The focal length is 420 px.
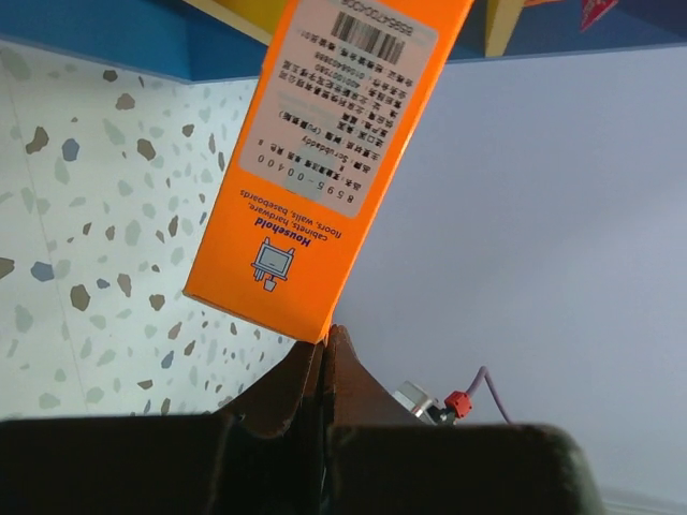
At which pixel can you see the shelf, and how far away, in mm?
(161,43), 334 mm

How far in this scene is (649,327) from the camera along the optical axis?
0.696 meters

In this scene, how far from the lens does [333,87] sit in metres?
0.104

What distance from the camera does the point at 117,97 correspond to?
0.308 meters

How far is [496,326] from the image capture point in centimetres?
76.4

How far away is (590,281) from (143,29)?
0.712 metres

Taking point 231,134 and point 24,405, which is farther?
point 231,134

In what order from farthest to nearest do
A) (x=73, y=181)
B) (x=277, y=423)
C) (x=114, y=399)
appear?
(x=114, y=399)
(x=73, y=181)
(x=277, y=423)

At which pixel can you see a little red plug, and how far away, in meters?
(458, 405), 0.384 meters

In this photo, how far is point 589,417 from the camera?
0.771 metres

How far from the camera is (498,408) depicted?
806 mm

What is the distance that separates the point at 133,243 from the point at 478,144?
1.788ft

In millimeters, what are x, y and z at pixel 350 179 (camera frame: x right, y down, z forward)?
(0, -21, 109)

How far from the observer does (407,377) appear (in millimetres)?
841

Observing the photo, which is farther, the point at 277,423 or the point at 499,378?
the point at 499,378

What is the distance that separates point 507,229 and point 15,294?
2.163ft

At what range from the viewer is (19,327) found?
0.245m

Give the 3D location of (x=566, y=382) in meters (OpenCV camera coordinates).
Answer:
(0.396, 0.223, 0.761)

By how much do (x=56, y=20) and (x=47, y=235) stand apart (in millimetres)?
129

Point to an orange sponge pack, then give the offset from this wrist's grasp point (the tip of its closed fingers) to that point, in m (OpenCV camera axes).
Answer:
[333, 161], offset (0.004, -0.050, -0.040)
